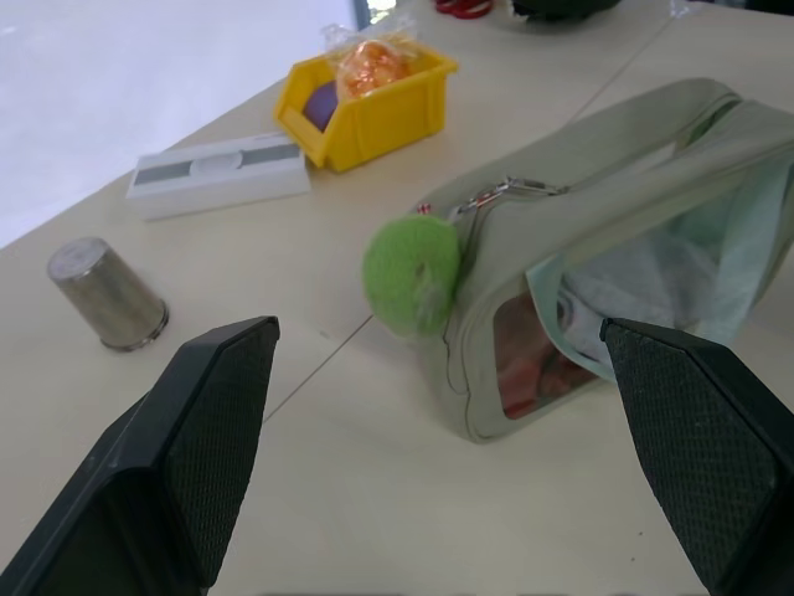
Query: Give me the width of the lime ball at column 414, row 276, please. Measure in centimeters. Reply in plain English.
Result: The lime ball at column 414, row 276 is approximately 4.6cm in width.
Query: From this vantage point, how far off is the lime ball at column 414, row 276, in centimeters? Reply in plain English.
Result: The estimated depth of the lime ball at column 414, row 276 from the camera is 21.9cm.
